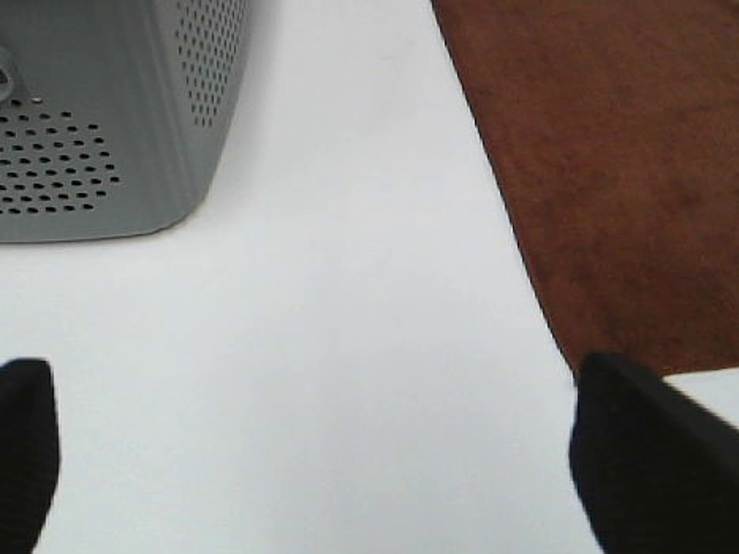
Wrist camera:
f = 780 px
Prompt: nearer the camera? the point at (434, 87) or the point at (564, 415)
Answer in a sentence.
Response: That would be the point at (564, 415).

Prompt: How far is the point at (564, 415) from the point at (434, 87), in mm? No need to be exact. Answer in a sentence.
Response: It comes to 249 mm.

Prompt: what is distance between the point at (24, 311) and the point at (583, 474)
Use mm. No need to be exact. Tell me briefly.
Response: Straight line: 387 mm.

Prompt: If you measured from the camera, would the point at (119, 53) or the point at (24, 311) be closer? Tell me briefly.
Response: Closer: the point at (119, 53)

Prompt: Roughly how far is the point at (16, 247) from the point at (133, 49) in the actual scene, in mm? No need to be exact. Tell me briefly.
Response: ~174 mm

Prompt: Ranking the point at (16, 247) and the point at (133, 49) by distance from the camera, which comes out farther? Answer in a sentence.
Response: I think the point at (16, 247).

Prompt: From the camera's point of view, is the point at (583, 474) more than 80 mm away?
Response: yes

